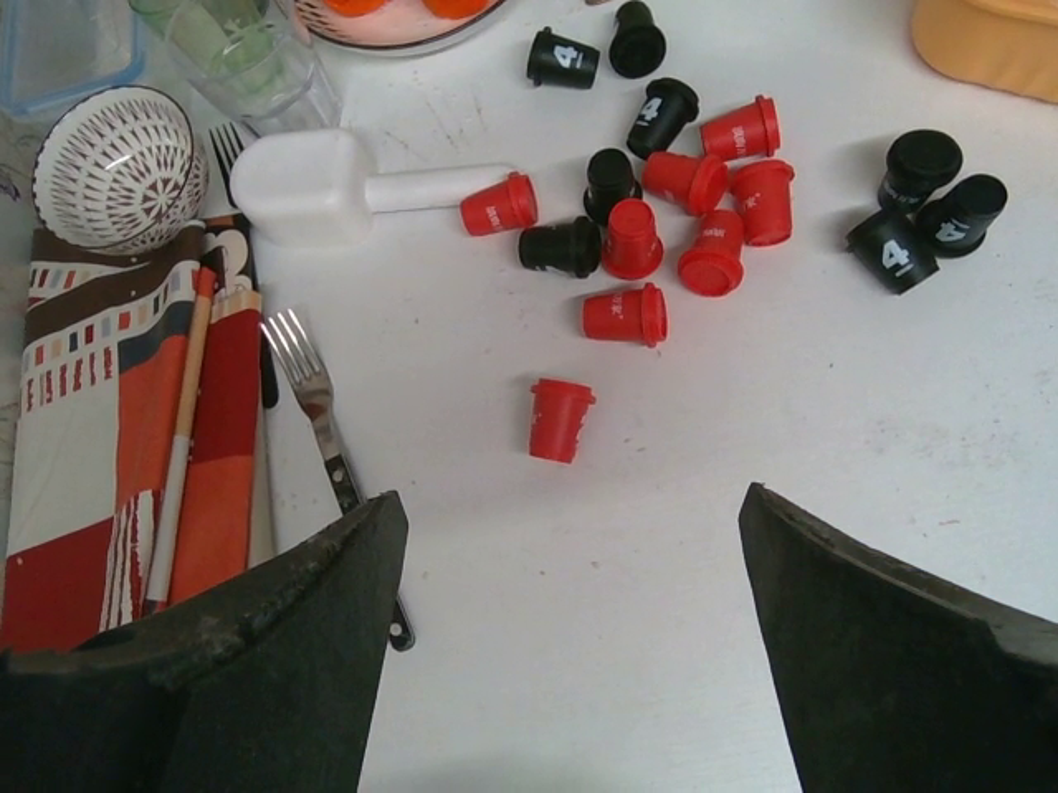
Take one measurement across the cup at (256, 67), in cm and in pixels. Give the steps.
True size ~ 8.9 cm
Opposite edges: (177, 67), (321, 67)
Size in pixels = 321 - 177 = 144 px
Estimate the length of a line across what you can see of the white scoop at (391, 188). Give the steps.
True size ~ 15.9 cm
Opposite edges: (232, 188), (483, 188)
Size in pixels = 483 - 232 = 251 px
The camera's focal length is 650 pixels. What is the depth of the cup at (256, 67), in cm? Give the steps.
Depth = focal length * true size / size in pixels = 650 * 8.9 / 144 = 40.2 cm
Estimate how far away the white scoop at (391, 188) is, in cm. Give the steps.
Depth = focal length * true size / size in pixels = 650 * 15.9 / 251 = 41.2 cm
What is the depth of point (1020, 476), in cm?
32.6
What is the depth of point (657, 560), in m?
0.343
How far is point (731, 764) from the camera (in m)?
0.311
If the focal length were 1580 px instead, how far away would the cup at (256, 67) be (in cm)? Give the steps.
Depth = focal length * true size / size in pixels = 1580 * 8.9 / 144 = 97.7 cm
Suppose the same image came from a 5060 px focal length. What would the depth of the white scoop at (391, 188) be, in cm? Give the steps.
Depth = focal length * true size / size in pixels = 5060 * 15.9 / 251 = 320.5 cm
